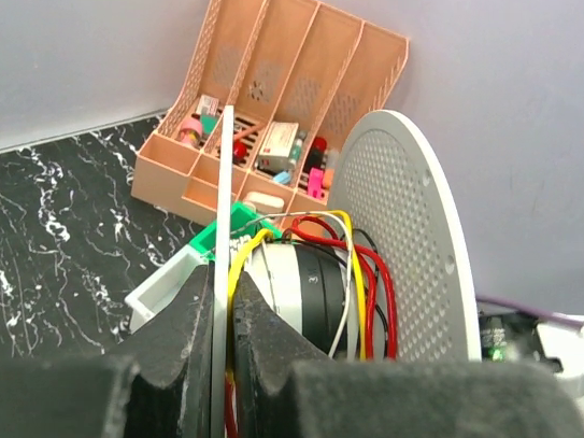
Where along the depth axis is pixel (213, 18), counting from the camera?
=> 31.2 in
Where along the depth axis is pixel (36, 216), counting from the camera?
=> 25.0 in
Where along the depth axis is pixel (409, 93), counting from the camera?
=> 33.2 in
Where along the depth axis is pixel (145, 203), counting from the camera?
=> 28.6 in
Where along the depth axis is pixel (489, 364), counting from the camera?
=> 1.4 in
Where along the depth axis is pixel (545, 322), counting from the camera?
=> 17.5 in
